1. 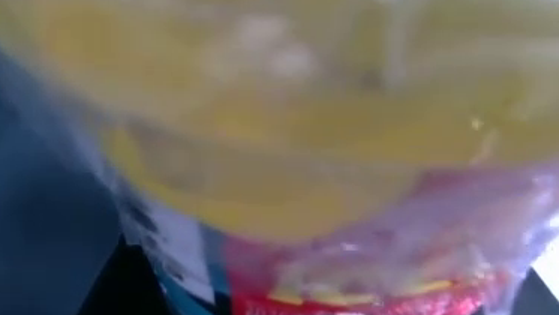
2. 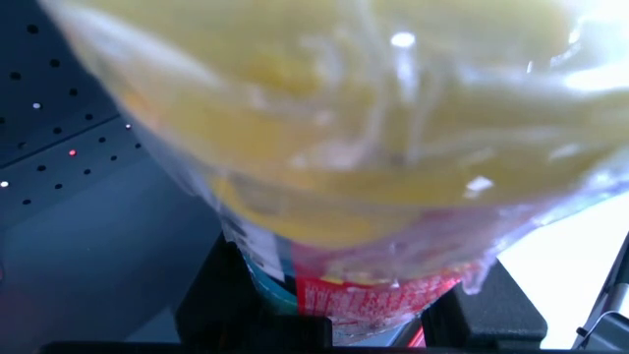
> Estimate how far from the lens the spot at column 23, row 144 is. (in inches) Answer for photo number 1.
12.8 inches
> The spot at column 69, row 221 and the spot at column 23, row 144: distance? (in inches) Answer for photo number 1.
2.4 inches
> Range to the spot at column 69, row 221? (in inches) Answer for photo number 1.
12.5 inches
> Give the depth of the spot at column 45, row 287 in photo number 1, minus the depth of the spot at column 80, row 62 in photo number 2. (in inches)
2.0 inches
